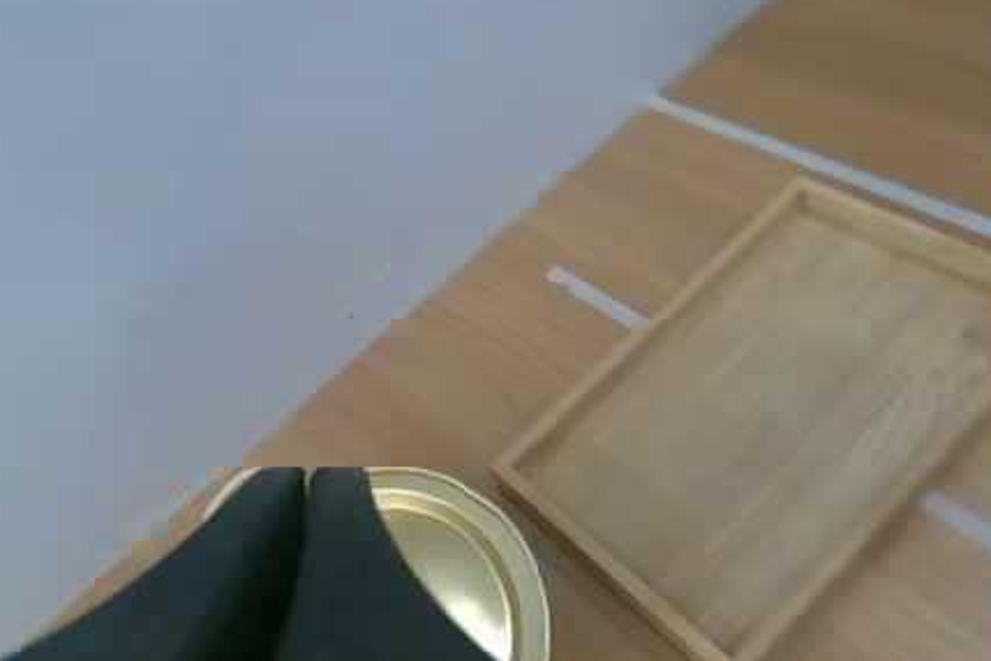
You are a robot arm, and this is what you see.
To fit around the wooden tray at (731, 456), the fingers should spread 173 millimetres.
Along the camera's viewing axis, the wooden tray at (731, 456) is 470 millimetres out.
